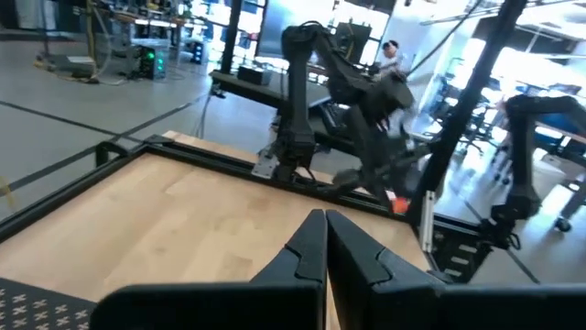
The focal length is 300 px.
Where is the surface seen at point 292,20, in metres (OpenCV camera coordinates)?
(-0.011, -0.580, 1.164)

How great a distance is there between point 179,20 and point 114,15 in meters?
1.215

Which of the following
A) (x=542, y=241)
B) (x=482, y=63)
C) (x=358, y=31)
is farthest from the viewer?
(x=358, y=31)

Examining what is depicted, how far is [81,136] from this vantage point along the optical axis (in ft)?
8.173

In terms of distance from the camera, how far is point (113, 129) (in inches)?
108.40

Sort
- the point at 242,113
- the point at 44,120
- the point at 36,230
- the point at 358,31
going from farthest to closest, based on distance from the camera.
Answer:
1. the point at 242,113
2. the point at 358,31
3. the point at 44,120
4. the point at 36,230

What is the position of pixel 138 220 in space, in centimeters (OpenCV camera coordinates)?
(-28.3, 9.5, 53.1)

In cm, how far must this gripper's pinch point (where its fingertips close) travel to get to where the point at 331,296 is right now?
43.0

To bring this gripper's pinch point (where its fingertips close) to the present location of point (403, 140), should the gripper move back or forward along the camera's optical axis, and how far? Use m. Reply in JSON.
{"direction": "forward", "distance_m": 0.403}

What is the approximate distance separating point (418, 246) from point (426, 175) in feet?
0.571

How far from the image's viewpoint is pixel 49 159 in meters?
2.076

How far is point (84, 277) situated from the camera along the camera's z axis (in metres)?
0.402

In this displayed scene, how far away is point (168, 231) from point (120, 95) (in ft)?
12.281

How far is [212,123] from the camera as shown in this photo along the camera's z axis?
3551mm

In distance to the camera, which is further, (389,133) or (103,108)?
(103,108)

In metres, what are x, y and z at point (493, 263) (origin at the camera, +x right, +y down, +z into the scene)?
(1.606, 0.777, 2.384)

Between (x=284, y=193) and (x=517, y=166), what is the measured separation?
23.16 inches

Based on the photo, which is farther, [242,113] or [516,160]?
[242,113]

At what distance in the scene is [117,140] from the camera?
8.465 feet

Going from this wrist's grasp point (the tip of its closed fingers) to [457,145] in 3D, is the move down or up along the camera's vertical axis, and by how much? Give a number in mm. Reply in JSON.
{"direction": "up", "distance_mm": 74}

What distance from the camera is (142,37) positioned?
462.6cm

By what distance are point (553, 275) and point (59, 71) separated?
18.702 feet

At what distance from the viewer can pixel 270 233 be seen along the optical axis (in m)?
0.599

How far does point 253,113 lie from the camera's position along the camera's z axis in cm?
435.1

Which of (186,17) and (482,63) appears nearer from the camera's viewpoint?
(482,63)

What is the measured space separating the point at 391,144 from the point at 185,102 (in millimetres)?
3945

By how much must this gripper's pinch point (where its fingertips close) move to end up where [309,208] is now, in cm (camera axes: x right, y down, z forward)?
(2.3, 8.0, 61.4)
